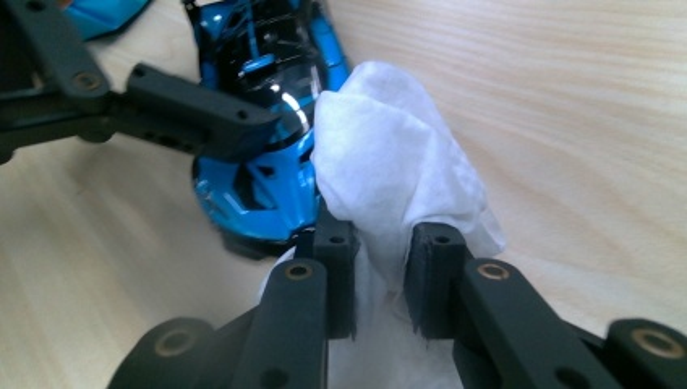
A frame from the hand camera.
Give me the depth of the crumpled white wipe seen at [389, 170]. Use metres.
Roughly 0.084 metres.
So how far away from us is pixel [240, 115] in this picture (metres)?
Depth: 0.101 metres.
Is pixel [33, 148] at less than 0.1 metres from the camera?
No
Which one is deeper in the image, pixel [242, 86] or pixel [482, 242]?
The more distant is pixel [242, 86].
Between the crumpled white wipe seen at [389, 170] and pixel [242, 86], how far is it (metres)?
Around 0.074 metres.
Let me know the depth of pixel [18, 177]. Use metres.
The depth is 0.196 metres.
